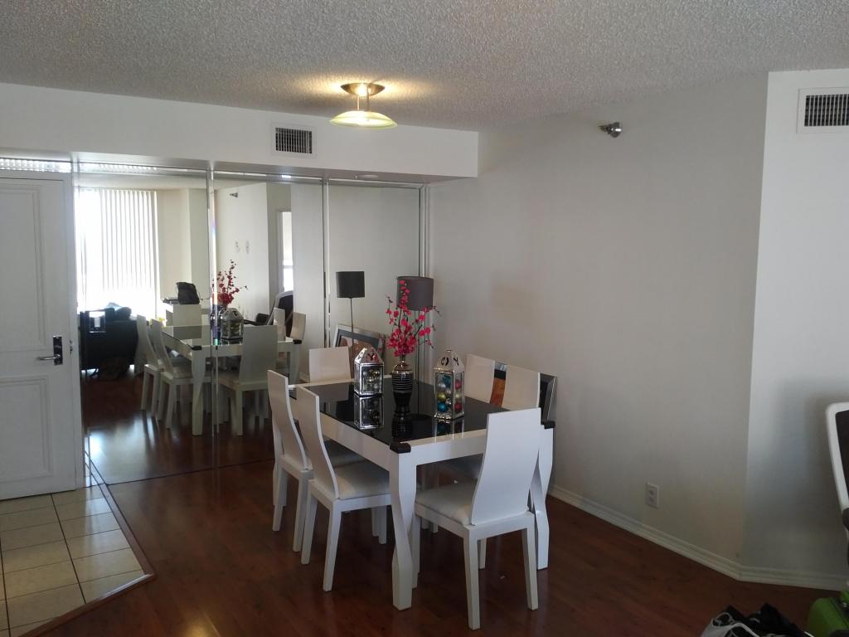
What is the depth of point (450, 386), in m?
3.523
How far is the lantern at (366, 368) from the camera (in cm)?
409.4
